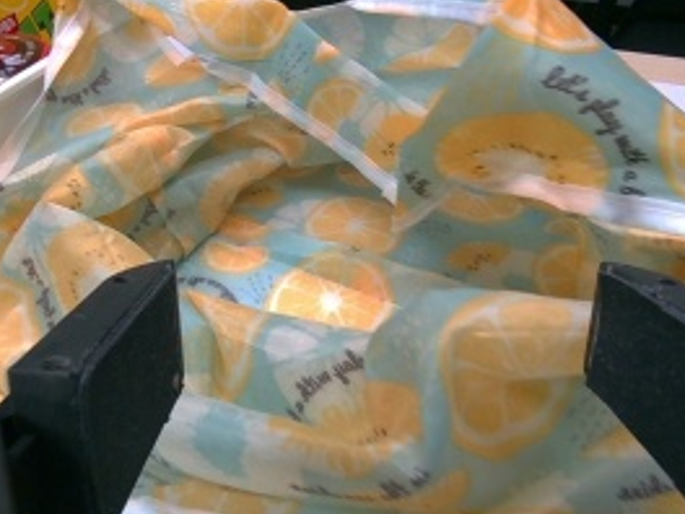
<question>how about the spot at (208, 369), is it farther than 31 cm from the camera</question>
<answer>no</answer>
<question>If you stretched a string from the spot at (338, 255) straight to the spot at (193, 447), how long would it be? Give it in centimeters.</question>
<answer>approximately 14 cm</answer>
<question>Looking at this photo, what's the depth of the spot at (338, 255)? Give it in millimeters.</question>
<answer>approximately 261 mm</answer>
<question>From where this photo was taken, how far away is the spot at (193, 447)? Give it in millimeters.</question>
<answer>approximately 138 mm</answer>
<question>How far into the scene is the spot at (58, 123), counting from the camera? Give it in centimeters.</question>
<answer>approximately 24 cm</answer>
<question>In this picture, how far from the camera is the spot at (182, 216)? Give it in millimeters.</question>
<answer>approximately 253 mm</answer>
